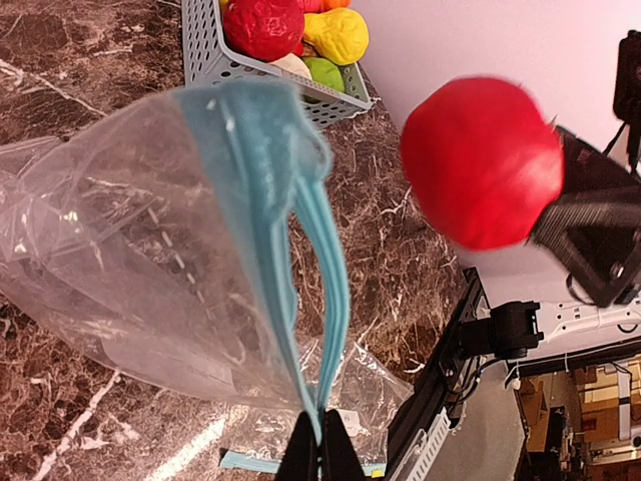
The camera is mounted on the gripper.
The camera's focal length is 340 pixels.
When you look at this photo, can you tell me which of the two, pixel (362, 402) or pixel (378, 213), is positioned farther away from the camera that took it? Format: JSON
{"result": "pixel (378, 213)"}
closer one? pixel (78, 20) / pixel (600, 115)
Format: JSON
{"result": "pixel (78, 20)"}
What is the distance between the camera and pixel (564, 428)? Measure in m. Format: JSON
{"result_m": 2.483}
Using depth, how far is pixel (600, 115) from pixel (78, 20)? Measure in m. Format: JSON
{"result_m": 0.779}
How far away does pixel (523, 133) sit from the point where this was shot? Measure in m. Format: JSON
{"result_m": 0.103}
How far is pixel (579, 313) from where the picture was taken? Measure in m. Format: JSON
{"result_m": 0.397}
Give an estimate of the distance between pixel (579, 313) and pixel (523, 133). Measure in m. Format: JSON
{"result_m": 0.460}
